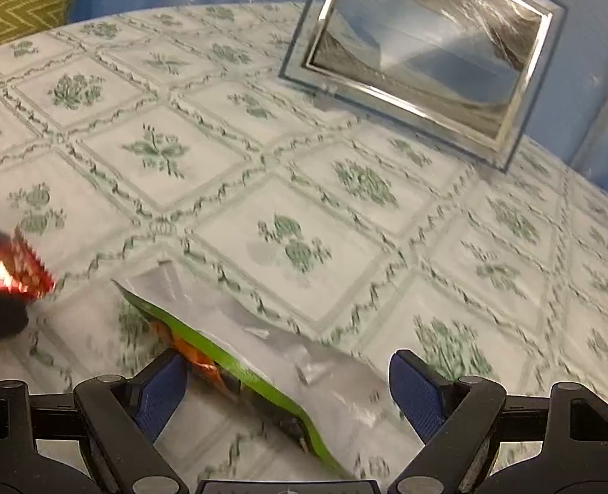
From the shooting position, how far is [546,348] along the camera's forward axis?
0.233 metres

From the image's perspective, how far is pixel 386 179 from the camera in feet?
1.029

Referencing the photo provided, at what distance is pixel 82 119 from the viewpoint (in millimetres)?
264

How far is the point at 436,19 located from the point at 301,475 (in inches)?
14.09

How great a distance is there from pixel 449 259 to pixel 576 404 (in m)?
0.193

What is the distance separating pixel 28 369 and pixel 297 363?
0.102 m

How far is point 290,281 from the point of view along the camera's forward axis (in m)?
0.215

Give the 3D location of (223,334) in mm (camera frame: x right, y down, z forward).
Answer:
(-26, 29, 146)

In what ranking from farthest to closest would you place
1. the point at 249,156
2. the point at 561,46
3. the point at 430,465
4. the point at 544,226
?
the point at 561,46 → the point at 544,226 → the point at 249,156 → the point at 430,465

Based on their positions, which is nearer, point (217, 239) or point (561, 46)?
point (217, 239)

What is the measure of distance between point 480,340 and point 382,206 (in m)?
0.106

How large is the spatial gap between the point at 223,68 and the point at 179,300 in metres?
0.278

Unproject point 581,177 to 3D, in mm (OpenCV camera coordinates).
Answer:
(361, -90, 505)

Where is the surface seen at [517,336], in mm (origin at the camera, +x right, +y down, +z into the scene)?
(121, 50, 233)

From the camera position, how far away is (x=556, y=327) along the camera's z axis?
0.250 metres

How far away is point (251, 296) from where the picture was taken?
202 mm

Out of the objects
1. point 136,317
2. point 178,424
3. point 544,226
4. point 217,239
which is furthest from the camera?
point 544,226

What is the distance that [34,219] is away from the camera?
0.633ft

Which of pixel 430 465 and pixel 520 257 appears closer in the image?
pixel 430 465

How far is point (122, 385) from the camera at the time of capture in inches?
3.60

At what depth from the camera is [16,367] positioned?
0.460ft

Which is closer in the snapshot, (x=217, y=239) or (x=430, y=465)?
(x=430, y=465)

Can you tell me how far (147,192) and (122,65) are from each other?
6.70 inches
